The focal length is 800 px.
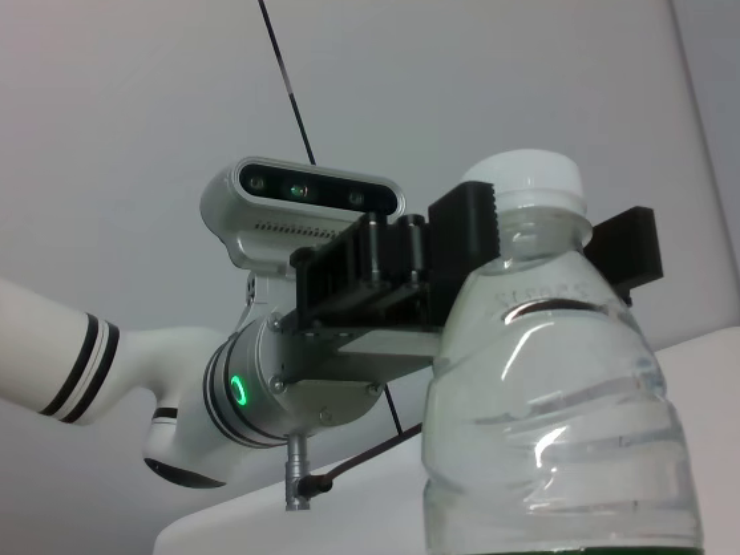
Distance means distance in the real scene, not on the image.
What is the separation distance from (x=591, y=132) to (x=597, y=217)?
0.080 m

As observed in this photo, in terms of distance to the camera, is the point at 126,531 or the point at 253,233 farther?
the point at 126,531

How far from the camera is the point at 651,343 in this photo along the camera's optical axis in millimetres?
802

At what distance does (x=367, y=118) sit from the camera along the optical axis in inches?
28.79

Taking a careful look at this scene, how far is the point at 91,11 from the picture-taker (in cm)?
67.8

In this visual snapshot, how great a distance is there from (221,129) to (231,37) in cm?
7.9

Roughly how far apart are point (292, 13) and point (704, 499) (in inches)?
19.79

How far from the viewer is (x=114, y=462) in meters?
0.743

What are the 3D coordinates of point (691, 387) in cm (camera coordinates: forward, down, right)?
(69.8, 9.4, 27.6)

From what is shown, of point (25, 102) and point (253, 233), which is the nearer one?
point (253, 233)

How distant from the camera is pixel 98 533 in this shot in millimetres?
751

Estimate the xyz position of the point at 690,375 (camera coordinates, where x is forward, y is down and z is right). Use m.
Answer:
(0.719, 0.086, 0.283)

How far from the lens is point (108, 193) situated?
0.707m

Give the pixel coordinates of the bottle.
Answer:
(546, 418)

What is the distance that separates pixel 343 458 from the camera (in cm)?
79.0

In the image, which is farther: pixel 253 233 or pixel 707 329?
pixel 707 329

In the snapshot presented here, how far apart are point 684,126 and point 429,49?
25.2 cm

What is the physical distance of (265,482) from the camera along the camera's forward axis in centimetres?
77.0
